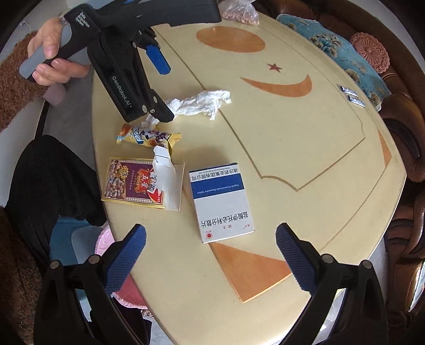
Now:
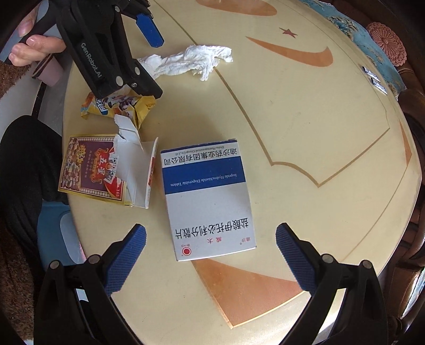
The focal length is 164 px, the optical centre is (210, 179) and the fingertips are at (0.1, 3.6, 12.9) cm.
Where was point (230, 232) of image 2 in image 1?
[237, 221]
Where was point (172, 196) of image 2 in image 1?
[198, 200]
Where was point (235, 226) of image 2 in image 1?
[239, 217]
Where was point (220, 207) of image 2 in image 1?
[229, 205]
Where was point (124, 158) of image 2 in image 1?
[162, 176]
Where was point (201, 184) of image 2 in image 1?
[216, 192]
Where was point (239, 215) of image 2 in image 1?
[241, 210]
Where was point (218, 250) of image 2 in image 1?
[230, 233]
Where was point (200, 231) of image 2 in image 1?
[217, 221]
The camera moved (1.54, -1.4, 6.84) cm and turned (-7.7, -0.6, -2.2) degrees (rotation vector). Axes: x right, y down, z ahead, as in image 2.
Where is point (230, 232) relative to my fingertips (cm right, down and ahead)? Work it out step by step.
Match in image 1: (237, 221)
Lens distortion: small
Without the rotation = (237, 221) rotated by (7.7, 0.6, 2.2) degrees = (237, 199)
Disparity in y = 199 - 232 = -33 px
Pixels from centre = 199 - 179 = 20 px
Depth = (focal length * move down - pixels from centre * move ahead) / disparity = (164 * (-1.4) - 20 * 6.84) / (-33) = (-229.6 - 136.8) / (-33) = -366.4 / (-33) = 11.1 cm
Right of the camera ~ 1.4 cm
Down from the camera ~ 3.8 cm
Offset = (right, down, depth) - fingertips = (1.4, 3.8, 11.1) - (0.1, 3.6, 12.9) = (1.3, 0.2, -1.8) cm
Between the fingers? yes
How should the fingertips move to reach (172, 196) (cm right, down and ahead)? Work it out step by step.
Match in image 1: (198, 200)
Lens distortion: small
Without the rotation = (198, 200) rotated by (7.7, 0.6, 2.2) degrees = (199, 177)
Disparity in x = 199 - 172 = 27 px
Pixels from centre = 199 - 210 = -11 px
Depth = (focal length * move right - pixels from centre * move ahead) / disparity = (164 * 1.54 - (-11) * 6.84) / 27 = (252.56 - (-75.24)) / 27 = 327.8 / 27 = 12.1 cm
Right of the camera = (x - centre x) * depth / focal length = (172 - 210) * 12.1 / 164 = -2.8 cm
Down from the camera = (y - centre y) * depth / focal length = (196 - 179) * 12.1 / 164 = 1.3 cm
Offset = (right, down, depth) - fingertips = (-2.8, 1.3, 12.1) - (0.1, 3.6, 12.9) = (-2.9, -2.3, -0.8) cm
Between the fingers? no
